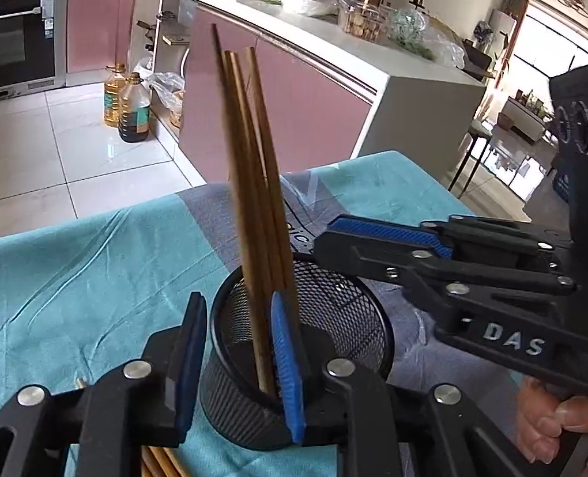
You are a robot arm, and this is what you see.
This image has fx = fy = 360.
nearest to cam (the teal-and-grey printed tablecloth at pixel 16,300|the point at 78,112): The teal-and-grey printed tablecloth at pixel 16,300.
the point at 523,169 rearward offset from the point at 8,332: 342.9 centimeters.
the point at 305,434 distance from lens: 7.0 centimeters.
